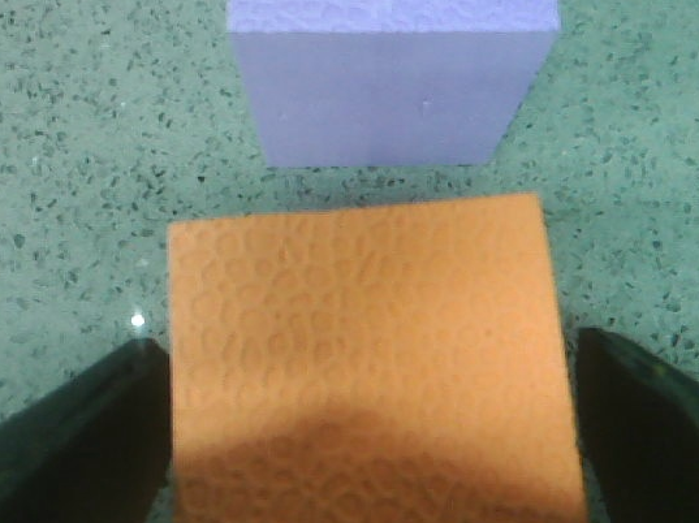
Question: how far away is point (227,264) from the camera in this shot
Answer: In camera coordinates, point (227,264) has a depth of 9.8 cm.

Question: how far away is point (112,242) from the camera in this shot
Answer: In camera coordinates, point (112,242) has a depth of 16.1 cm.

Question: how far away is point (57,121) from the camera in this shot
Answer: In camera coordinates, point (57,121) has a depth of 17.0 cm.

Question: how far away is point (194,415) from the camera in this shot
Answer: In camera coordinates, point (194,415) has a depth of 9.2 cm.

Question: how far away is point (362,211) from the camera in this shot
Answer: In camera coordinates, point (362,211) has a depth of 10.1 cm.

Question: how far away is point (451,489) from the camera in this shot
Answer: In camera coordinates, point (451,489) has a depth of 9.0 cm.

